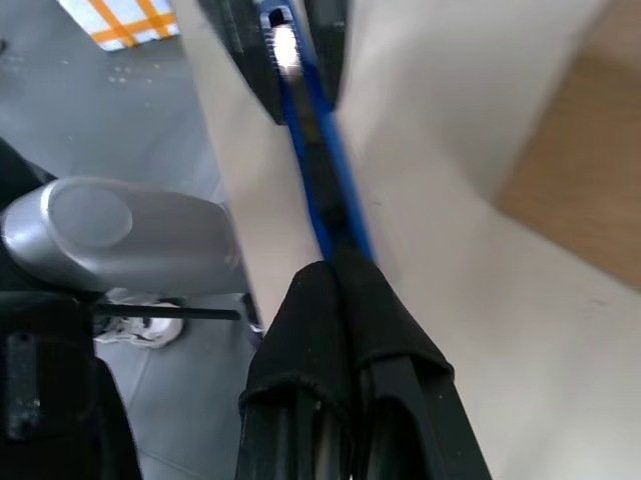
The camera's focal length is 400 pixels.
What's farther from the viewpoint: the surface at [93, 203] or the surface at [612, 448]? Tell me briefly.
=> Looks like the surface at [93, 203].
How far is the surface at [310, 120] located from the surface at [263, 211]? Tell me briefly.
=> Roughly 38 mm.
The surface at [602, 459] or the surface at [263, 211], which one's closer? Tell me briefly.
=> Going with the surface at [602, 459].
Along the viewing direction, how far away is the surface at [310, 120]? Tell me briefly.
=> About 121 mm.
